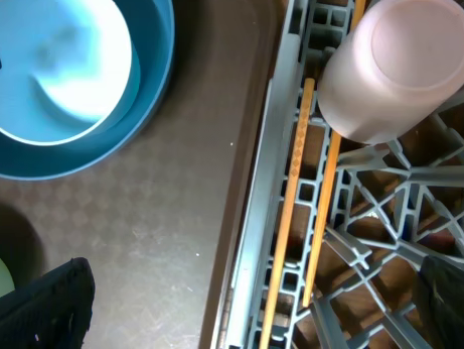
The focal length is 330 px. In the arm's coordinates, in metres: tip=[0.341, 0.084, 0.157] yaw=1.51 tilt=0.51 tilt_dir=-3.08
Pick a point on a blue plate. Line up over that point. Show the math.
Blue plate: at (8, 158)
Where the gripper would land: (257, 246)
Offset right in the picture ≈ -0.187 m
Offset up in the picture ≈ 0.050 m
Picture right, in the arm's axes = (cos(yaw), sin(yaw)) = (cos(1.51), sin(1.51)) = (0.061, 0.998)
Picture up, in the arm's axes = (-sin(yaw), cos(yaw)) = (-0.998, 0.061)
Move = offset right * picture right + offset up * picture up = -0.187 * (0.061, 0.998) + 0.050 * (-0.998, 0.061) = (-0.061, -0.184) m
Goal = tip + move = (0.341, 0.084) + (-0.061, -0.184) = (0.280, -0.100) m
Length of the move = sqrt((-0.061)^2 + (-0.184)^2) = 0.194 m
Lined up already (within 0.02 m)? 0.194 >= 0.02, so no
